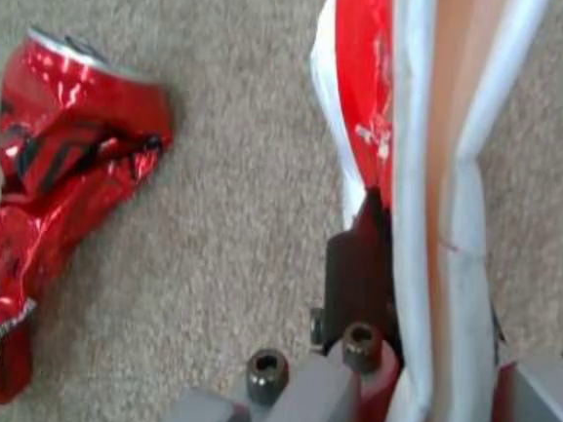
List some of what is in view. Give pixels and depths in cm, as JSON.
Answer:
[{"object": "wrapper", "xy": [429, 164], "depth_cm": 7.9}, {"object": "can", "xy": [22, 213], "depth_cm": 20.9}]

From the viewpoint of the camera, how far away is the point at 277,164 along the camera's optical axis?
20.3 cm

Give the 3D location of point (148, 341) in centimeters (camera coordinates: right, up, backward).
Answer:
(-5.6, -4.2, -21.2)

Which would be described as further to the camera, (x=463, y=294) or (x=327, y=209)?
(x=327, y=209)

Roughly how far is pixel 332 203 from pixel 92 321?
0.117 metres

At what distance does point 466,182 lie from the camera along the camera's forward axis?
7.5 centimetres

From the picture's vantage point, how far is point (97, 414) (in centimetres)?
21.5

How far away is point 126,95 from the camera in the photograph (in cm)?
20.7

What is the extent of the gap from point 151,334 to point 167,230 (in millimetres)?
34

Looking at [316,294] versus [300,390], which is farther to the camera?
[316,294]

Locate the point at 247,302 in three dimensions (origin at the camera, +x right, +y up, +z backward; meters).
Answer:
(-0.013, -0.028, -0.197)

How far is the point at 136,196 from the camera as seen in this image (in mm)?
234

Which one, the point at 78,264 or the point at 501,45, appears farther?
the point at 78,264

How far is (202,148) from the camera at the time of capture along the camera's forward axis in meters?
0.222

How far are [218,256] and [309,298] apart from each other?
0.043 m

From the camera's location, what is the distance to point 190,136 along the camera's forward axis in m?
0.226

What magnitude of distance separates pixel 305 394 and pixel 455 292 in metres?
0.028

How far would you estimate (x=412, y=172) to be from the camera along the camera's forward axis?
78 millimetres
